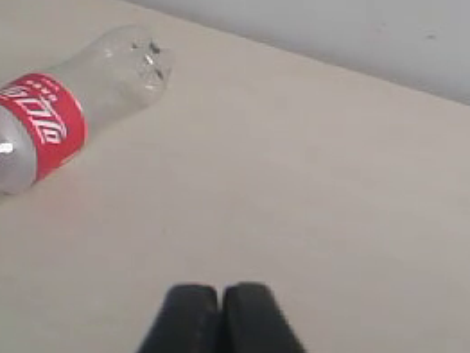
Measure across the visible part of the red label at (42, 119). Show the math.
True size ≈ 5.9 cm
Opposite edges: (18, 79), (67, 160)
Size in pixels = √((67 - 18)² + (160 - 79)²) = 95 px
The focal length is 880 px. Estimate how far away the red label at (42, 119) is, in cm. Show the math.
Distance from the camera = focal length · true size / size in pixels = 880 · 5.9 / 95 = 54.7 cm
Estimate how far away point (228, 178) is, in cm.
58.8
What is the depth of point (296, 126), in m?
0.652
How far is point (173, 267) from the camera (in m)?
0.507
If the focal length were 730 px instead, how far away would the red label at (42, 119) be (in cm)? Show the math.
Distance from the camera = focal length · true size / size in pixels = 730 · 5.9 / 95 = 45.3 cm
